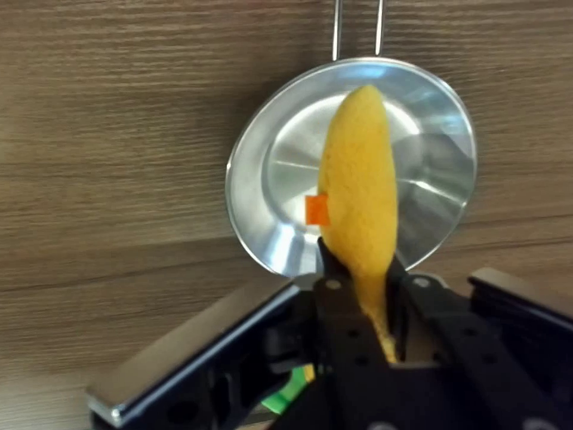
Compared to the pan at pixel (x=256, y=173), how much farther from the lens is pixel (x=199, y=263)? Use mm. A rough figure will do. Say it as you would aloud. Forty-seven millimetres
Say the depth of pixel (x=363, y=371). Use mm. A rough figure will do. Say it as you would aloud. Eighty-five millimetres
How much distance lies between pixel (x=517, y=325) and the pan at pixel (x=256, y=173), point to point? Use mm. A rough figure will do. Say it as you would aloud. One hundred sixty-one millimetres
How far away does pixel (x=23, y=30) sit from the point where this was shot? Use mm. A rough figure will do. Say it as you would aloud. Two hundred ten millimetres
